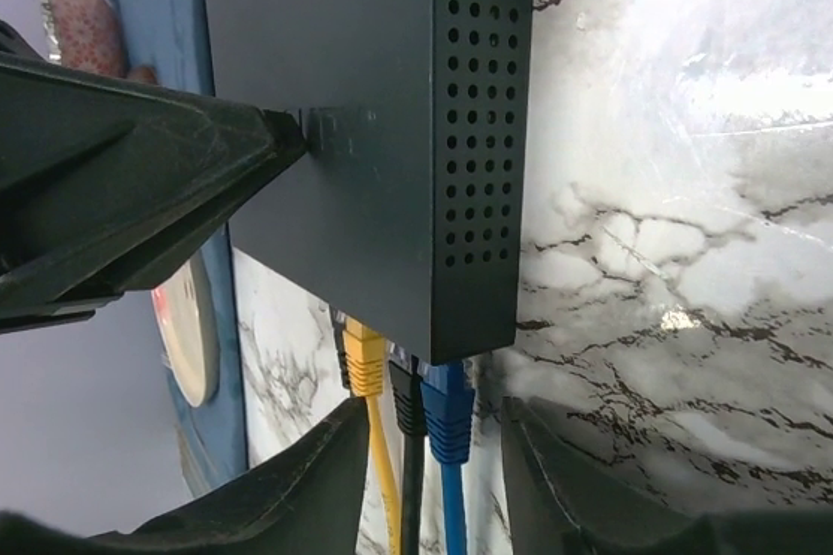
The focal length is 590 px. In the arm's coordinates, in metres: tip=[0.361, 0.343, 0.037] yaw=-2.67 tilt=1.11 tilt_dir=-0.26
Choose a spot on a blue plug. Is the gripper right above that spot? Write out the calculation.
Blue plug: pixel (449, 406)
Going straight down, the gripper lands at: (441, 409)
Error right in the picture: about 0.002 m
Error up in the picture: about 0.001 m
Picture right, in the arm's axes = (cos(yaw), sin(yaw)) = (cos(-2.67), sin(-2.67)) = (-0.891, -0.454)
Picture up, in the arm's axes = (-sin(yaw), cos(yaw)) = (0.454, -0.891)
Move = error right * picture right + error up * picture up = 0.002 * (-0.891, -0.454) + 0.001 * (0.454, -0.891) = (-0.001, -0.002) m
Target = tip + move = (0.361, 0.343) + (-0.001, -0.002) = (0.360, 0.341) m
Distance to move = sqrt((-0.001)^2 + (-0.002)^2) = 0.002 m
Lined up (within 0.02 m)? 0.002 < 0.02, so yes
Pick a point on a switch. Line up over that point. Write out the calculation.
Switch: pixel (365, 121)
Going straight down, the gripper lands at: (441, 409)
Error right in the picture: about -0.012 m
Error up in the picture: about 0.070 m
Picture right, in the arm's axes = (cos(yaw), sin(yaw)) = (cos(-2.67), sin(-2.67)) = (-0.891, -0.454)
Picture up, in the arm's axes = (-sin(yaw), cos(yaw)) = (0.454, -0.891)
Move = error right * picture right + error up * picture up = -0.012 * (-0.891, -0.454) + 0.070 * (0.454, -0.891) = (0.042, -0.057) m
Target = tip + move = (0.361, 0.343) + (0.042, -0.057) = (0.403, 0.286) m
Distance to move = sqrt(0.042^2 + (-0.057)^2) = 0.071 m
Lined up to begin with (within 0.02 m)? 0.071 >= 0.02, so no
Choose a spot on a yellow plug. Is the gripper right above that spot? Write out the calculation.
Yellow plug: pixel (365, 364)
Going straight down, the gripper lands at: (441, 409)
Error right in the picture: about -0.045 m
Error up in the picture: about 0.002 m
Picture right, in the arm's axes = (cos(yaw), sin(yaw)) = (cos(-2.67), sin(-2.67)) = (-0.891, -0.454)
Picture up, in the arm's axes = (-sin(yaw), cos(yaw)) = (0.454, -0.891)
Move = error right * picture right + error up * picture up = -0.045 * (-0.891, -0.454) + 0.002 * (0.454, -0.891) = (0.041, 0.019) m
Target = tip + move = (0.361, 0.343) + (0.041, 0.019) = (0.402, 0.362) m
Distance to move = sqrt(0.041^2 + 0.019^2) = 0.045 m
Lined up (within 0.02 m)? 0.045 >= 0.02, so no
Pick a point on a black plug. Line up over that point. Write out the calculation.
Black plug: pixel (406, 395)
Going straight down, the gripper lands at: (441, 409)
Error right in the picture: about -0.018 m
Error up in the picture: about -0.001 m
Picture right, in the arm's axes = (cos(yaw), sin(yaw)) = (cos(-2.67), sin(-2.67)) = (-0.891, -0.454)
Picture up, in the arm's axes = (-sin(yaw), cos(yaw)) = (0.454, -0.891)
Move = error right * picture right + error up * picture up = -0.018 * (-0.891, -0.454) + (-0.001) * (0.454, -0.891) = (0.016, 0.009) m
Target = tip + move = (0.361, 0.343) + (0.016, 0.009) = (0.377, 0.352) m
Distance to move = sqrt(0.016^2 + 0.009^2) = 0.018 m
Lined up to begin with (within 0.02 m)? 0.018 < 0.02, so yes
